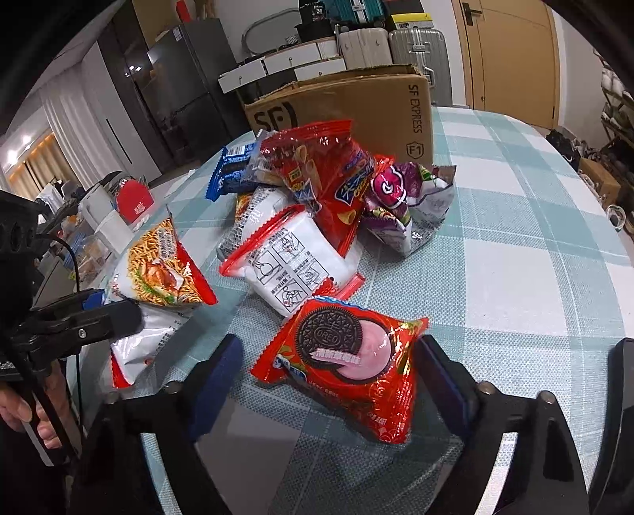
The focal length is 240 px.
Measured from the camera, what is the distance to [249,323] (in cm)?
17.5

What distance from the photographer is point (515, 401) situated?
56 millimetres

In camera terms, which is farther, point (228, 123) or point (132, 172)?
point (132, 172)

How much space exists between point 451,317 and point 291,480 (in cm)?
13.9

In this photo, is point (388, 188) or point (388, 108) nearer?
point (388, 188)

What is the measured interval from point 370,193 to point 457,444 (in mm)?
172

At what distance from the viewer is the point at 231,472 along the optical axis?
10.6cm

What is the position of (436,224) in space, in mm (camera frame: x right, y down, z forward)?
(80, -37, 163)

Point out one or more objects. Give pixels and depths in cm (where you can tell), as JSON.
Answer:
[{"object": "dark phone", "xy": [622, 396]}, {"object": "red chip bag", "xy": [321, 170], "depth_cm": 14.5}, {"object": "red Oreo pack", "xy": [344, 364], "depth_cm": 11.1}, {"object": "white pouch", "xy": [293, 261], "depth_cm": 14.9}, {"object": "SF box", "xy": [356, 107], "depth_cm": 21.3}, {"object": "purple bag", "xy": [404, 198], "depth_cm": 15.3}]

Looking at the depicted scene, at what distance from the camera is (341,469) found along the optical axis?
0.328 feet

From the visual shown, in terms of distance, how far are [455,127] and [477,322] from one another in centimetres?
37.2

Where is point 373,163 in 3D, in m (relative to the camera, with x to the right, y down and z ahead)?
(0.033, -0.082, 0.163)

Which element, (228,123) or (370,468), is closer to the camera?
(370,468)

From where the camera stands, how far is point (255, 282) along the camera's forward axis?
146 mm

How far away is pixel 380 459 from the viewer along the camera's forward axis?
0.099 meters

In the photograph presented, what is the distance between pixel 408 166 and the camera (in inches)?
5.95

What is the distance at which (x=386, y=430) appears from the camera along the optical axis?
0.319 feet

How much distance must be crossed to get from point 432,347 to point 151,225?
0.492 metres
